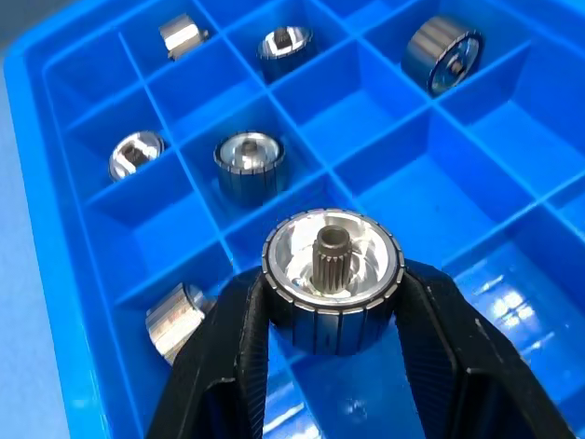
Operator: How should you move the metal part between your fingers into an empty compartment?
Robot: Keep a steady grip on its sides, lift it clear of the dividers, and lower it gently before letting go.
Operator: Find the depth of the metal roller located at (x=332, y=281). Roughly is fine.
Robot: 9 cm
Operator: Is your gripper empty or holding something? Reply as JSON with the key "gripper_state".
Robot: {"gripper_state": "holding something"}
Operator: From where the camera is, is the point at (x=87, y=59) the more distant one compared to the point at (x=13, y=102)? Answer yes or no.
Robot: Yes
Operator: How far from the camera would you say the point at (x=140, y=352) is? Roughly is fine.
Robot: 13 cm
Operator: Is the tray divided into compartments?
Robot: Yes, it is.
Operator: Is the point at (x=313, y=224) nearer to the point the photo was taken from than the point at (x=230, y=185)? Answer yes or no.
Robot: Yes
